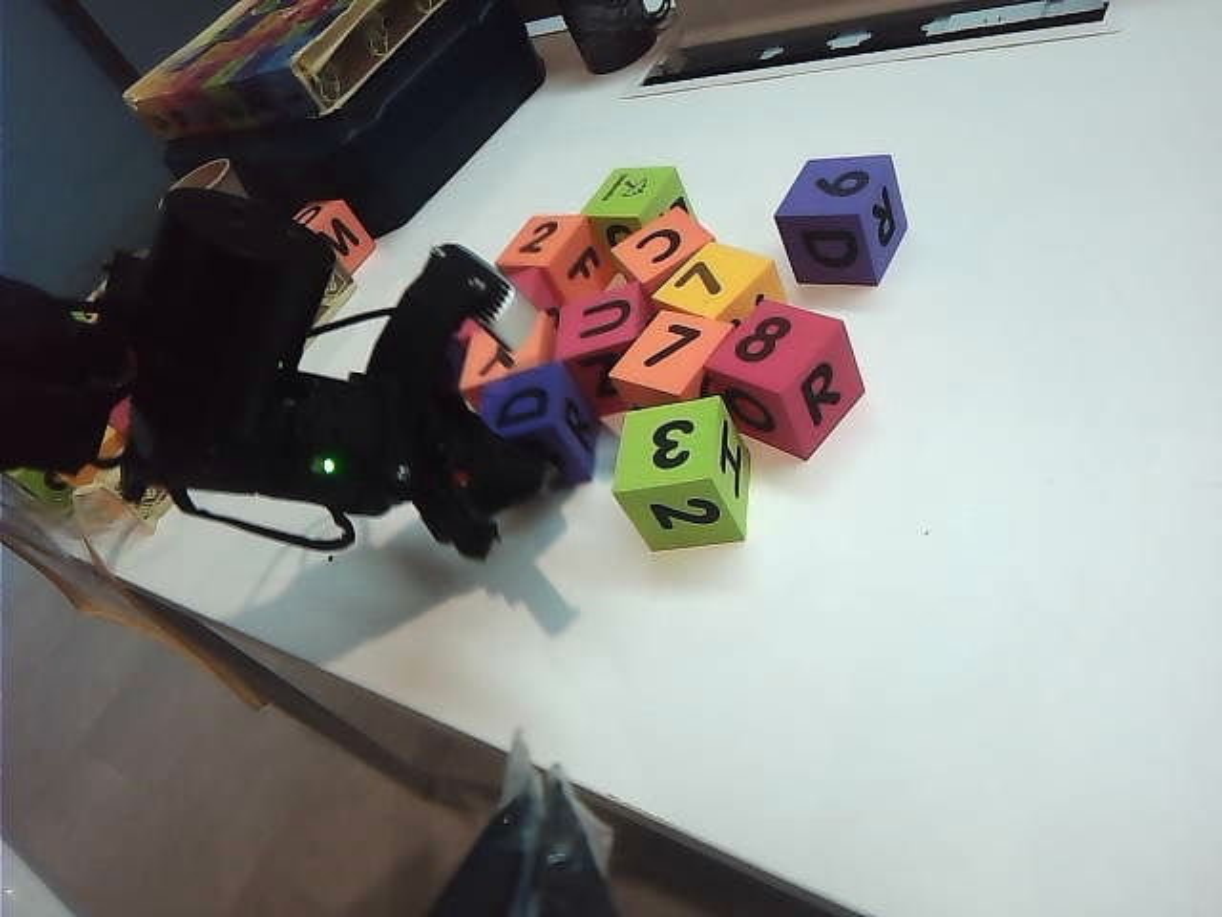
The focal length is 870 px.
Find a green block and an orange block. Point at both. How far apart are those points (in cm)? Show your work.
Green block: at (680, 486), depth: about 38.6 cm
Orange block: at (659, 371), depth: about 43.9 cm
Offset across the image: about 5.7 cm
Depth offset = 43.9 - 38.6 = 5.3 cm
Total distance = sqrt(offset across the image^2 + depth offset^2) = sqrt(5.7^2 + 5.3^2) = 7.8 cm
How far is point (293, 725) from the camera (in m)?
1.51
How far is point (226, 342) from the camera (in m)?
0.31
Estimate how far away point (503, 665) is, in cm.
42.4
